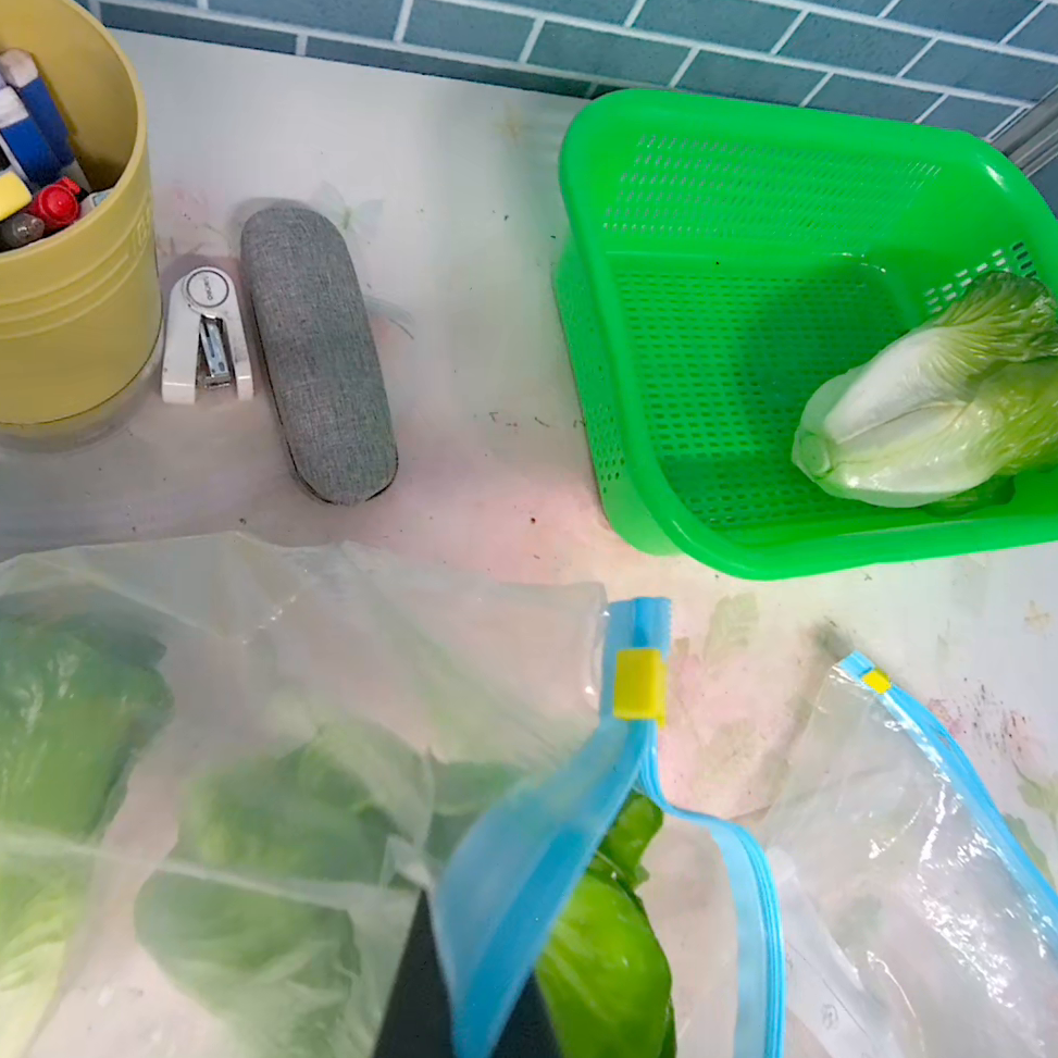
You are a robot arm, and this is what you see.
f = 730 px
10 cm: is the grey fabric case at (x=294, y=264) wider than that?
No

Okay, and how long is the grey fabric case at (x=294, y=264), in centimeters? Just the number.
16.3

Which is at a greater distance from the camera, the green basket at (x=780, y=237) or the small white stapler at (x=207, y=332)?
green basket

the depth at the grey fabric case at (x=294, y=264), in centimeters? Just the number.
39.0

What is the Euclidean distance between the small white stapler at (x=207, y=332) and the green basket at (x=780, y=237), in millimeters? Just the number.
411

